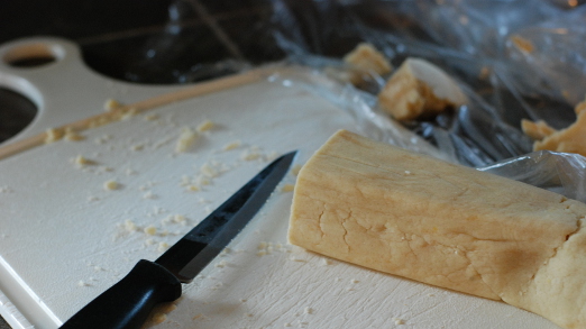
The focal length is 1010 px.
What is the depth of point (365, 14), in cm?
74.7
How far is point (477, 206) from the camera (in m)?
0.465
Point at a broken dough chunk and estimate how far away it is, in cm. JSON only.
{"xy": [420, 91], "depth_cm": 60.6}
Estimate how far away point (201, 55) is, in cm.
71.4
